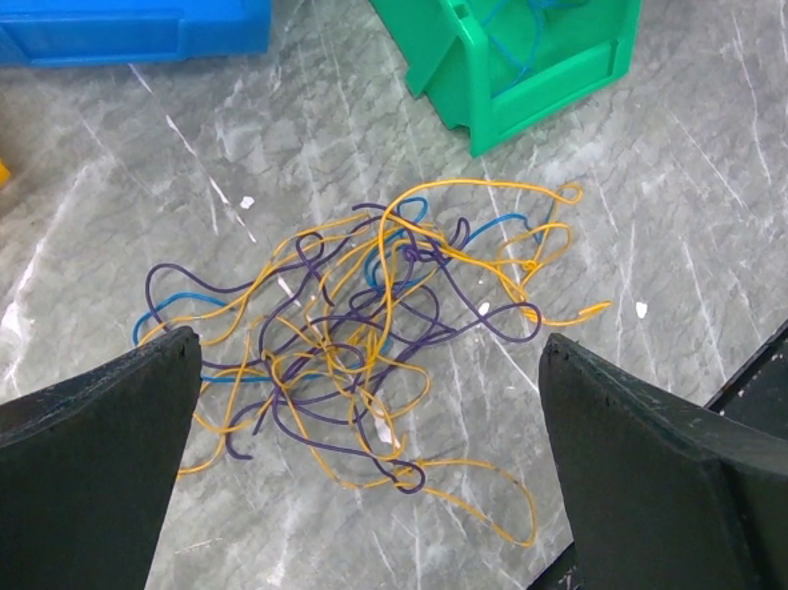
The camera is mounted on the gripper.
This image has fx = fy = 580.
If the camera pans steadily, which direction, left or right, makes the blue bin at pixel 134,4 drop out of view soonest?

right

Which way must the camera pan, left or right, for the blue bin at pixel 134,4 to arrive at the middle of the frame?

left

